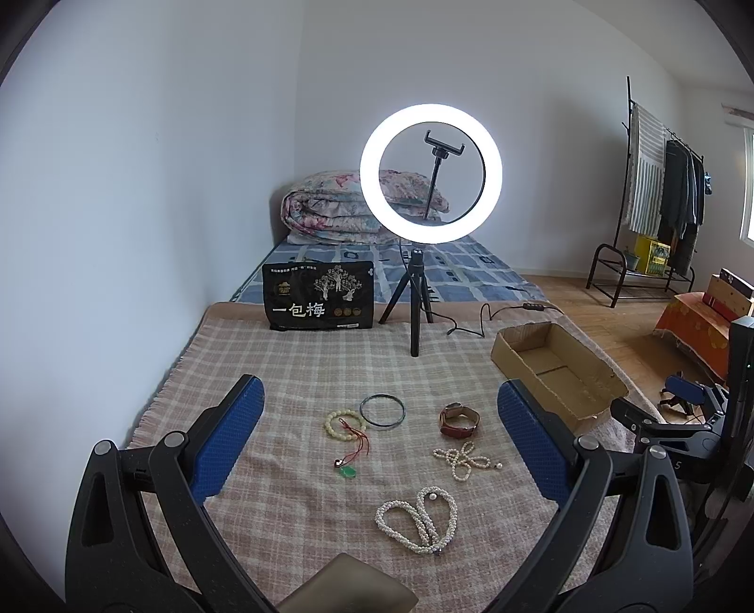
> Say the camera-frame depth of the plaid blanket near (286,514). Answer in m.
0.255 m
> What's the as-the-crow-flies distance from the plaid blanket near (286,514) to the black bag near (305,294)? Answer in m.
0.427 m
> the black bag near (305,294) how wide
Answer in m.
0.141 m
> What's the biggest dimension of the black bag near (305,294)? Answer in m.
0.234 m
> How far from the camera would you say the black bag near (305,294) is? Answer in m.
0.593 m
